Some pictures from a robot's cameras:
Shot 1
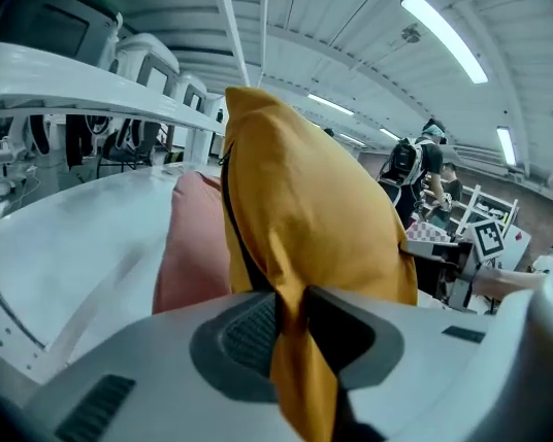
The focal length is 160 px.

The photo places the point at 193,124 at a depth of 46.9 centimetres.
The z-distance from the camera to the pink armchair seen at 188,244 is 25.4 centimetres.
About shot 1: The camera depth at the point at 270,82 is 319.7 centimetres.
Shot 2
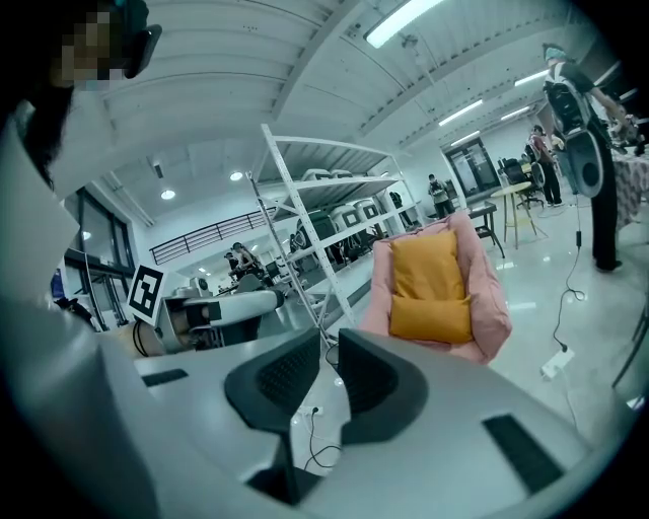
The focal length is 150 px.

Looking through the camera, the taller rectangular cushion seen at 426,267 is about 68.5 centimetres away.
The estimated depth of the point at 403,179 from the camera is 204.4 centimetres.
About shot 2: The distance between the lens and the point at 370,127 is 246.4 centimetres.
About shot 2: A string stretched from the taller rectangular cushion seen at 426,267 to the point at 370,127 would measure 317.8 centimetres.
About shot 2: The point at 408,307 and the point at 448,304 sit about 17.5 centimetres from each other.
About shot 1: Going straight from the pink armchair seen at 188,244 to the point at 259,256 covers 20.5 centimetres.
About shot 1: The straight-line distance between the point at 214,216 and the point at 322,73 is 372.1 centimetres.
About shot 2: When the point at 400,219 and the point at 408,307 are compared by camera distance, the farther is the point at 400,219.
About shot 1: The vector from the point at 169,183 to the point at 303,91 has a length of 425.5 centimetres.
